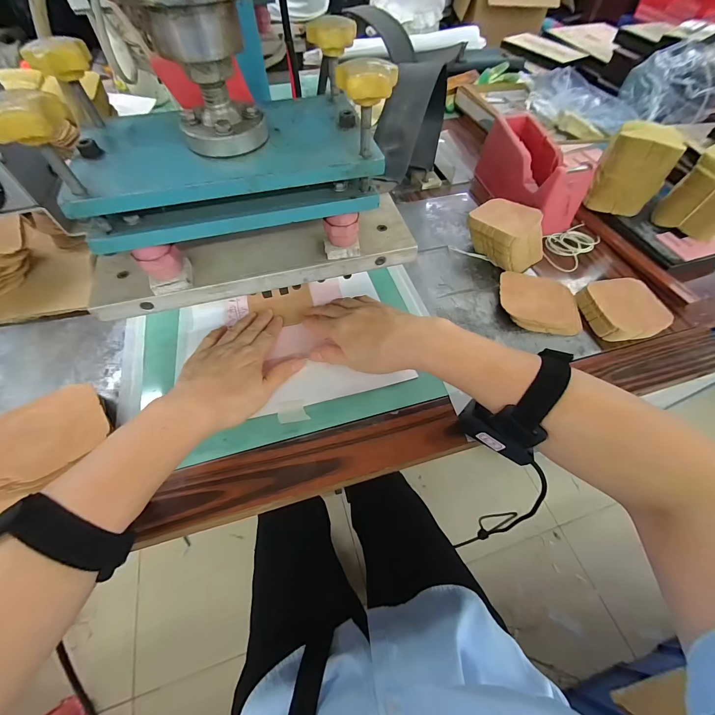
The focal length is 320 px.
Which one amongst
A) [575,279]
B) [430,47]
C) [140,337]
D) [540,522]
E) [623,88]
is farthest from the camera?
[540,522]

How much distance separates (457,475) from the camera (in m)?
1.011

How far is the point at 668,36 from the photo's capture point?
0.601 metres

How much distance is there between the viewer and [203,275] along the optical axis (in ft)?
0.960

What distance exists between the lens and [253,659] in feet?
1.422

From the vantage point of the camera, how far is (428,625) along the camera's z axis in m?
0.400

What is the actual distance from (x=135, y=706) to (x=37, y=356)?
900mm

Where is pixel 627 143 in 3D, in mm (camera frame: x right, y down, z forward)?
(358, -284, 422)

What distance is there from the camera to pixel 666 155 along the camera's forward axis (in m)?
0.413

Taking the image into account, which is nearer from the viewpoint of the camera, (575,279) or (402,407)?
(402,407)

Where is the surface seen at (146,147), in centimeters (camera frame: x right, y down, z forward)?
(-16.1, -16.0, 24.2)

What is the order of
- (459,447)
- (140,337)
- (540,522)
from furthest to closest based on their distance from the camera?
(540,522), (140,337), (459,447)

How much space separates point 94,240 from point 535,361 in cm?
34.0

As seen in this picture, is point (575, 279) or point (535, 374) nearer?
point (535, 374)

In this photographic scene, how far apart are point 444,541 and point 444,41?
1.141m

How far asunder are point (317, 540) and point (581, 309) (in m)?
0.536

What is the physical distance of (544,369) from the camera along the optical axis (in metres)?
0.244

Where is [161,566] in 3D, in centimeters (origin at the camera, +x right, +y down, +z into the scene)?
(-54.0, 57.6, 87.5)

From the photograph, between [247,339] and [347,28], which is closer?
[347,28]

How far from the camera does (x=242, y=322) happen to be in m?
0.374

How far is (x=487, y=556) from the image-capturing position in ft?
2.936

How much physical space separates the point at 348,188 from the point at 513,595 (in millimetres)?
1072

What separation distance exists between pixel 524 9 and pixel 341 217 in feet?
6.868
